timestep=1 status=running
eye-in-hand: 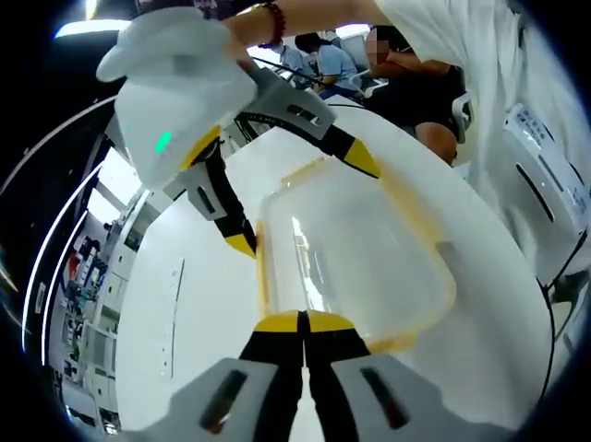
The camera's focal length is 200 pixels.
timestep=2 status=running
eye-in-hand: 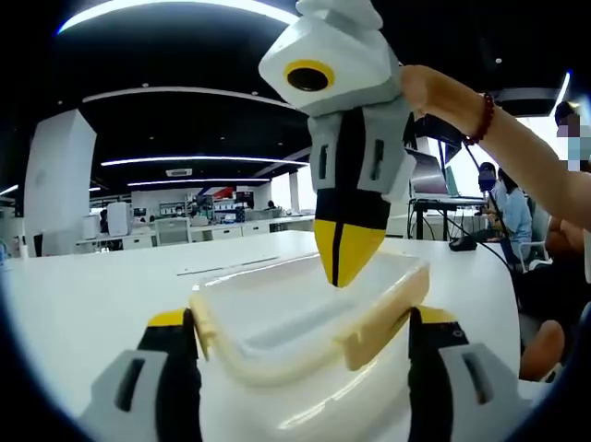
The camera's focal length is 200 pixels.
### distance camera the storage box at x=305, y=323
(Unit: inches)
8.0 inches.

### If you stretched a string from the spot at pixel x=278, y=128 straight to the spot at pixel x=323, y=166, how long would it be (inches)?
169.0 inches.

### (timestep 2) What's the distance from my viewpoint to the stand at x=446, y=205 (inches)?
23.6 inches.

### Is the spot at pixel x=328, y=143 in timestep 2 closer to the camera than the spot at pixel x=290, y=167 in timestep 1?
Yep.

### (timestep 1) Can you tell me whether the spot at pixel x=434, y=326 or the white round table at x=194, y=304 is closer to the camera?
The spot at pixel x=434, y=326.

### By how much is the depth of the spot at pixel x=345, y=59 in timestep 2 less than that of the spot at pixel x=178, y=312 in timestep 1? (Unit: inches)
10.1 inches.

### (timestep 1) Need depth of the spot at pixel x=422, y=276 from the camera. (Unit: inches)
6.6 inches.

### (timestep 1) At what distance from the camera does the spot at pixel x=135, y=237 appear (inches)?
93.4 inches.

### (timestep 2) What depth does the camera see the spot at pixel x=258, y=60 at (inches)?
72.6 inches.

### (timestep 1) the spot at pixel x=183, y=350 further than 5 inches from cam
Yep.

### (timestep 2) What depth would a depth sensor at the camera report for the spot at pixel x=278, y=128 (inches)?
154.0 inches.

